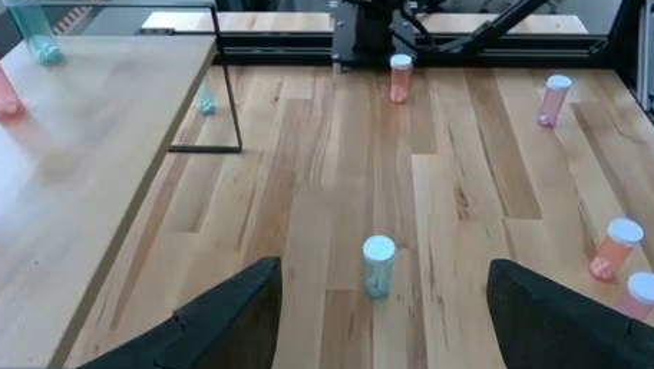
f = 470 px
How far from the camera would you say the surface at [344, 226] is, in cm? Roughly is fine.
Roughly 47 centimetres.
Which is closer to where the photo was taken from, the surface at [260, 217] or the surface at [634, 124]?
The surface at [260, 217].
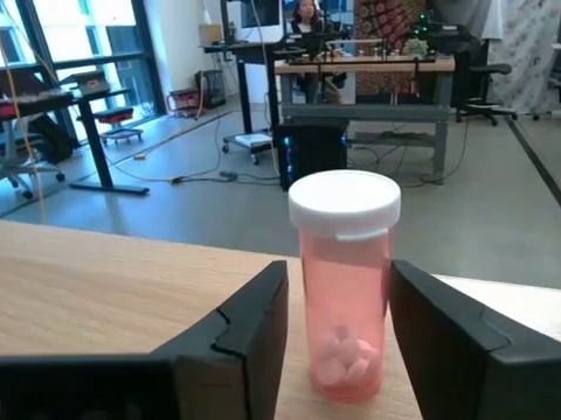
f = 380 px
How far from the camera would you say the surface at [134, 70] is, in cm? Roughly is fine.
Roughly 476 centimetres.
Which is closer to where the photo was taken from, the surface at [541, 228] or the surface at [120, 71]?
The surface at [541, 228].
